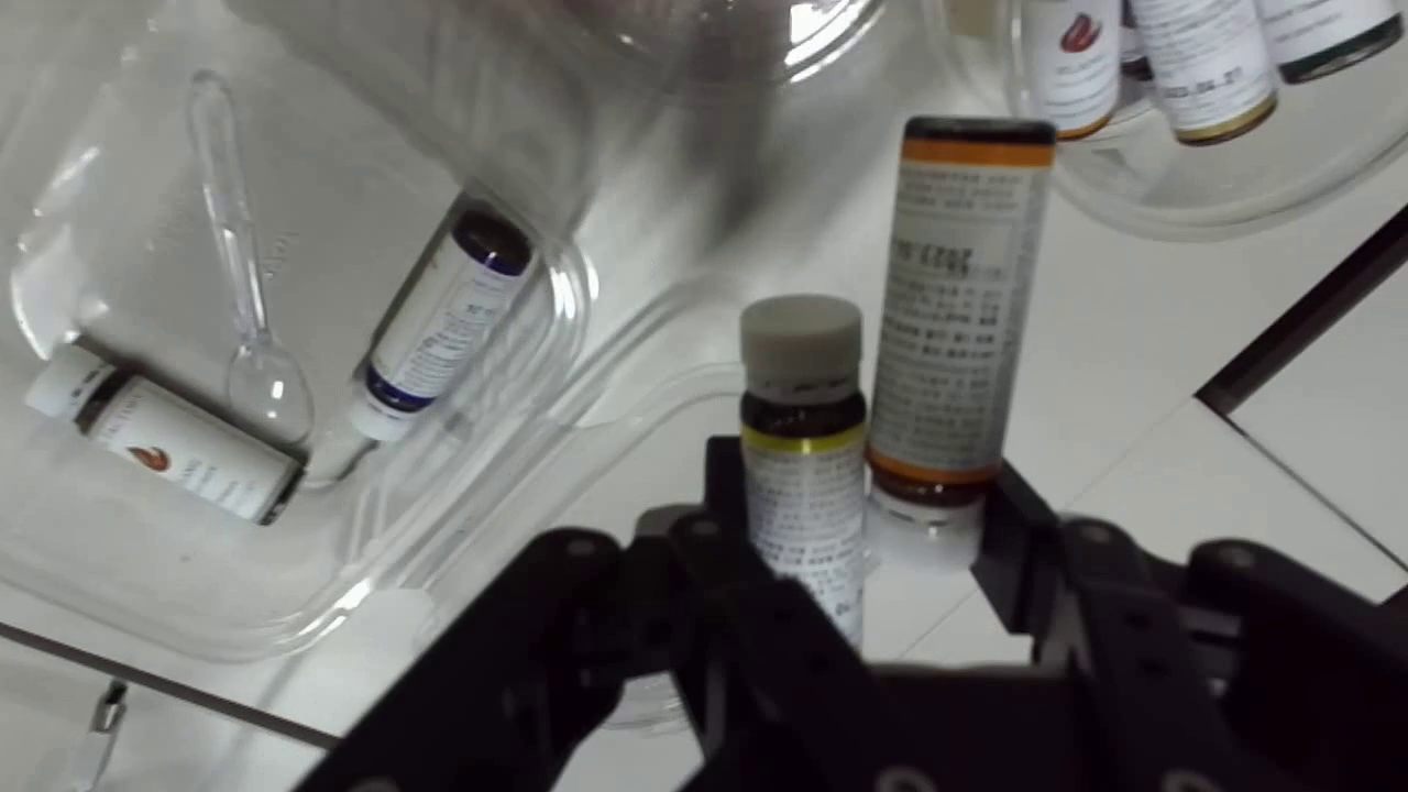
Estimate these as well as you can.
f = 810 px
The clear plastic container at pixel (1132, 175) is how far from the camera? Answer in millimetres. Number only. 230
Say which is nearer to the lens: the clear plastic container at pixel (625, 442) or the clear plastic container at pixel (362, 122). clear plastic container at pixel (362, 122)
